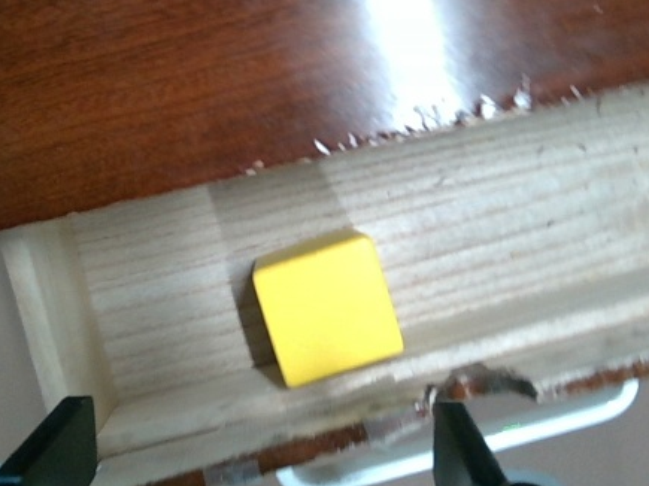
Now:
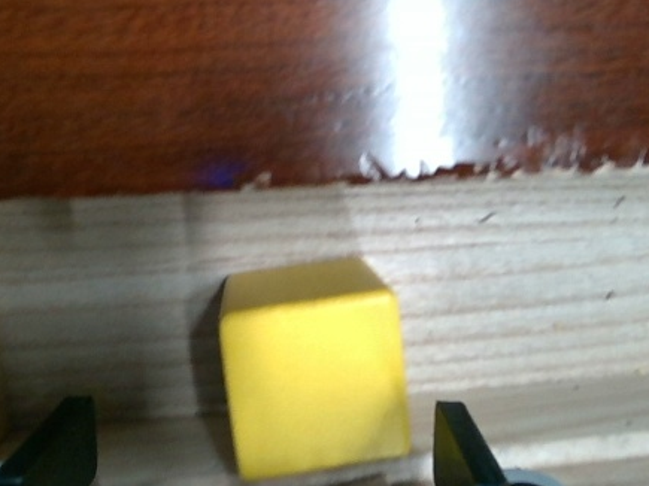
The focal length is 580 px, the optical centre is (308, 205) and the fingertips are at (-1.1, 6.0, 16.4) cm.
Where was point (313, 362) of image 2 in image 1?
[322, 294]
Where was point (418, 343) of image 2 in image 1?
[408, 286]
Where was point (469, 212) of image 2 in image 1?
[426, 179]
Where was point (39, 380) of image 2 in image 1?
[134, 359]
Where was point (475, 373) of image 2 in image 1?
[457, 301]
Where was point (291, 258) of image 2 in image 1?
[301, 237]
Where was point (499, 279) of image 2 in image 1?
[460, 226]
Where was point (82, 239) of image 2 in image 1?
[148, 249]
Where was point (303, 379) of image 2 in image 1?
[317, 308]
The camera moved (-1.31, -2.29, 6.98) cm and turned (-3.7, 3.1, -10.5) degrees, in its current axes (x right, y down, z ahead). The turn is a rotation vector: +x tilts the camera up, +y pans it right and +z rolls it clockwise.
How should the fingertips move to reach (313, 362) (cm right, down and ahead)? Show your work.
Same point in image 1: (322, 294)
Lens distortion: small
Without the rotation = (322, 294) rotated by (3.7, -3.1, 10.5) degrees = (278, 254)
Shift in y = 254 - 362 = -108 px
Pixels from centre = 254 - 205 = 49 px
Depth = (focal length * move down - pixels from centre * move ahead) / shift = (580 * (-2.29) - 49 * 6.98) / (-108) = (-1328.2 - 342.02) / (-108) = -1670.22 / (-108) = 15.5 cm
Right of the camera = (x - centre x) * depth / focal length = (313 - 308) * 15.5 / 580 = 0.1 cm
Down from the camera = (y - centre y) * depth / focal length = (362 - 205) * 15.5 / 580 = 4.2 cm
Offset = (right, down, depth) - fingertips = (0.1, 4.2, 15.5) - (-1.1, 6.0, 16.4) = (1.2, -1.8, -0.9) cm
Between the fingers? no
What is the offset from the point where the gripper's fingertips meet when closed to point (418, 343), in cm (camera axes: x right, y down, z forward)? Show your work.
Same point in image 1: (408, 286)
Lens distortion: small
Without the rotation = (408, 286) rotated by (3.7, -3.1, 10.5) degrees = (363, 262)
Shift in y = 262 - 343 = -81 px
Pixels from centre = 262 - 205 = 57 px
Depth = (focal length * move down - pixels from centre * move ahead) / shift = (580 * (-2.29) - 57 * 6.98) / (-81) = (-1328.2 - 397.86) / (-81) = -1726.06 / (-81) = 21.3 cm
Right of the camera = (x - centre x) * depth / focal length = (418 - 308) * 21.3 / 580 = 4.0 cm
Down from the camera = (y - centre y) * depth / focal length = (343 - 205) * 21.3 / 580 = 5.1 cm
Offset = (right, down, depth) - fingertips = (4.0, 5.1, 21.3) - (-1.1, 6.0, 16.4) = (5.1, -0.9, 4.9) cm
Between the fingers? no
